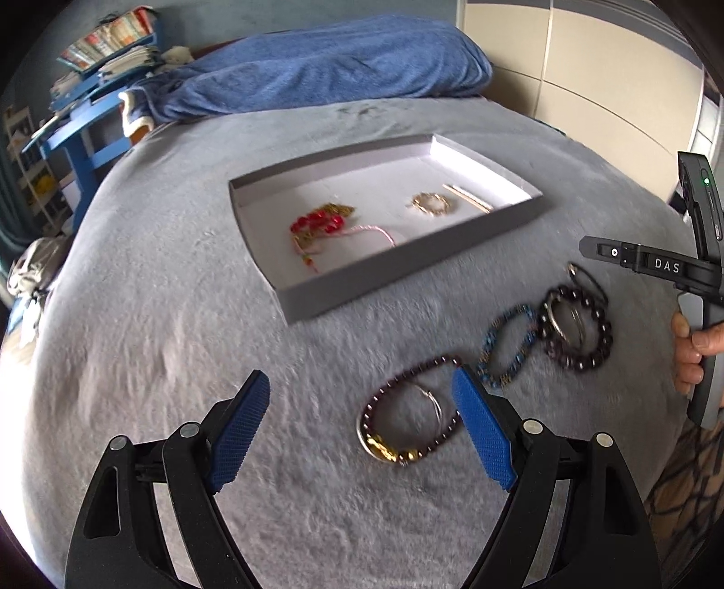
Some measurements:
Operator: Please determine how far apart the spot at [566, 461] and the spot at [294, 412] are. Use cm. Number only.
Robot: 13.3
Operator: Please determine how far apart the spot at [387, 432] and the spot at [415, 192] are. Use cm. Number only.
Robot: 24.9
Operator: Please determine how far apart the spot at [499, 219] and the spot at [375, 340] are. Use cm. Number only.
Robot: 15.9
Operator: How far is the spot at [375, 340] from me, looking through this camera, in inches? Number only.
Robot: 6.9
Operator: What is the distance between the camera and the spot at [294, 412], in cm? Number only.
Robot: 14.4
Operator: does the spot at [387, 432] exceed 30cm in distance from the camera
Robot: no
